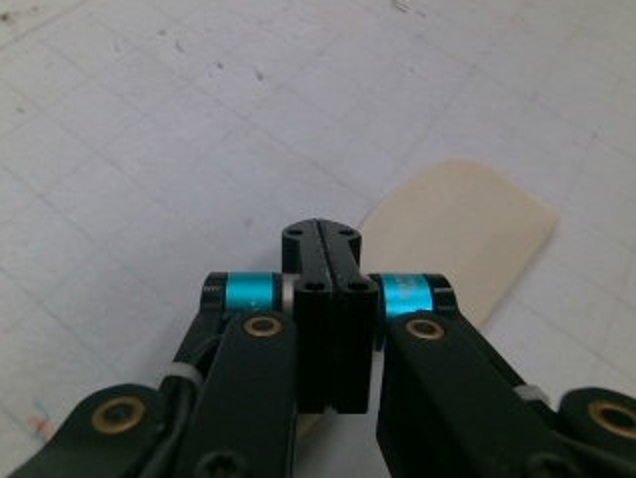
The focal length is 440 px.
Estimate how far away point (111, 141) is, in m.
0.129
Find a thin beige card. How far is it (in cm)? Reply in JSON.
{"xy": [461, 233], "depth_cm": 12.7}
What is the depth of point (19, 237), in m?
0.111
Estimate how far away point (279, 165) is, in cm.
13.1
